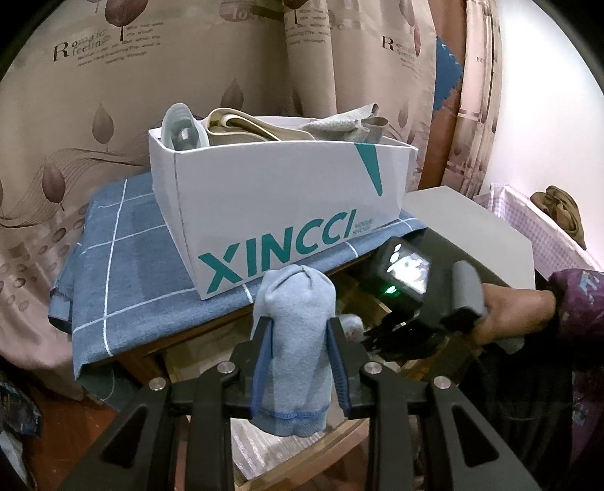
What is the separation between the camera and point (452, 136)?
1178 millimetres

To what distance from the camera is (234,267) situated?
0.577ft

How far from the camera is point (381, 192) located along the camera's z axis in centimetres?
24.3

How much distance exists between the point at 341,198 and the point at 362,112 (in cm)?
14.9

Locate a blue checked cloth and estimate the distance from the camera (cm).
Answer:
(125,272), 18.5 cm

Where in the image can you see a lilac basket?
[540,227]

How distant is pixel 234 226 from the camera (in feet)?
0.506

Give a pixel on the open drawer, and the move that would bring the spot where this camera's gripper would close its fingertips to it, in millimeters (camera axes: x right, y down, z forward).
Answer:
(264, 453), offset (-47, 239, 111)

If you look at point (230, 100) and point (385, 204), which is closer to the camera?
point (385, 204)

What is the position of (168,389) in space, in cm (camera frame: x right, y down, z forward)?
(-4.5, 4.5, 6.2)

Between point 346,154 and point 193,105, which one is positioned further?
point 193,105

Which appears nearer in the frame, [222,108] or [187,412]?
[187,412]

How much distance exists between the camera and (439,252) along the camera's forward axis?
38.8 centimetres

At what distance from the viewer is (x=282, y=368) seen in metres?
0.111

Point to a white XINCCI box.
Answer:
(283,212)

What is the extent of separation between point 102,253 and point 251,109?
1.448 ft

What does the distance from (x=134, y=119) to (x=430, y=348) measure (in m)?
0.616

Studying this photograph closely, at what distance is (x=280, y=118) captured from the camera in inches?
13.56

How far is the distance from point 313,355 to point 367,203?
0.179 metres

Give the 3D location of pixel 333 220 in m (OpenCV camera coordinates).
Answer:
(0.034, -0.039, 0.220)

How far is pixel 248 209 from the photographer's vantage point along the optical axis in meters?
0.153
